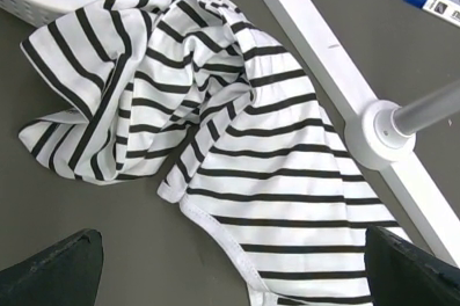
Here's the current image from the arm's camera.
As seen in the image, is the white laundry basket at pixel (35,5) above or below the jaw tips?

Above.

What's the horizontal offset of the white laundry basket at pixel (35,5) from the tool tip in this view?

Left 11.7 centimetres.

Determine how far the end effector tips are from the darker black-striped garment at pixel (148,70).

17.8 centimetres.

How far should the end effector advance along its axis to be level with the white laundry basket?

16.8 centimetres.

